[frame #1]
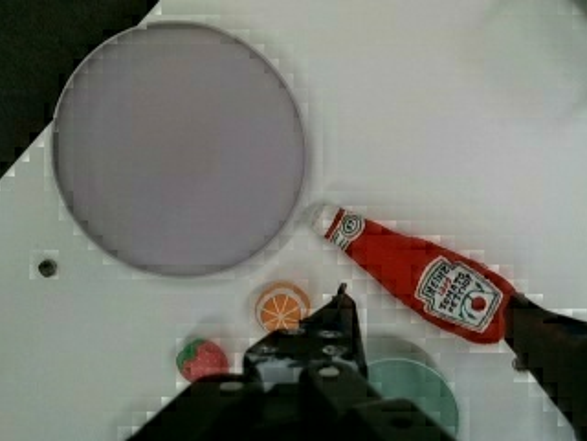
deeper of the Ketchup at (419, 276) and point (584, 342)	Ketchup at (419, 276)
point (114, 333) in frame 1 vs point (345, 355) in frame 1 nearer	point (345, 355) in frame 1
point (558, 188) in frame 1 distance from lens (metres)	0.553
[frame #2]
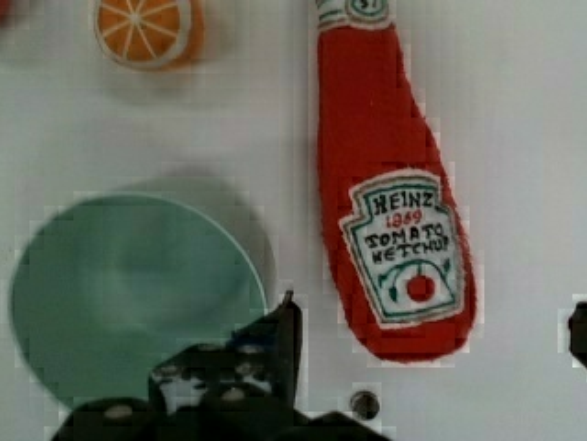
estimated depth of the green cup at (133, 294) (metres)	0.331
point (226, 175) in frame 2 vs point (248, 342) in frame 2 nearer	point (248, 342) in frame 2
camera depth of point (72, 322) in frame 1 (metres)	0.564
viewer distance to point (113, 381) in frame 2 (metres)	0.312
